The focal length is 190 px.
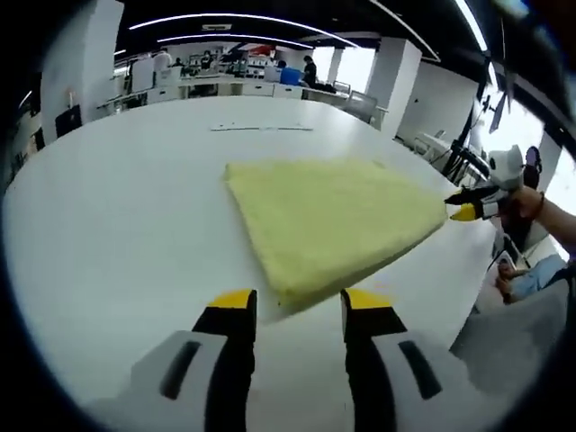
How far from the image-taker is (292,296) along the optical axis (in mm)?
155

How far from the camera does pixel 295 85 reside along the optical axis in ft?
7.073

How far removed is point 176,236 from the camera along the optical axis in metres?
0.179

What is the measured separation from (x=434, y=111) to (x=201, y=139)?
493.2cm

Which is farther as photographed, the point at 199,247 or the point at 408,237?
the point at 408,237

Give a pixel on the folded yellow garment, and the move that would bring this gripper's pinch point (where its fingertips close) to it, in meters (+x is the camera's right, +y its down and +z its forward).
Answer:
(329, 221), offset (0.043, -0.041, 0.104)

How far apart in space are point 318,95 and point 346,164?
2.793 metres

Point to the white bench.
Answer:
[116, 225]

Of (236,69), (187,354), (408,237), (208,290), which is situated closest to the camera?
(187,354)

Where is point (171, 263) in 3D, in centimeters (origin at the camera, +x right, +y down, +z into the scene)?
(-12.4, 4.9, 15.5)

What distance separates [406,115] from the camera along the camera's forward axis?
3.796 meters

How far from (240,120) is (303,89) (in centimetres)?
222.4

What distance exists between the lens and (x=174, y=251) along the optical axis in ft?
0.539

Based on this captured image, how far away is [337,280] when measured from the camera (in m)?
0.176

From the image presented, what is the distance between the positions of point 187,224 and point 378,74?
15.846 feet

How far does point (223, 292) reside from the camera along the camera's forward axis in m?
0.148

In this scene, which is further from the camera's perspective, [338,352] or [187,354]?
[338,352]

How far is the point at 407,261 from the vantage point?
0.213 metres

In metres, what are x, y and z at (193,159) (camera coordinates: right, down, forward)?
(-0.185, -0.097, 0.295)
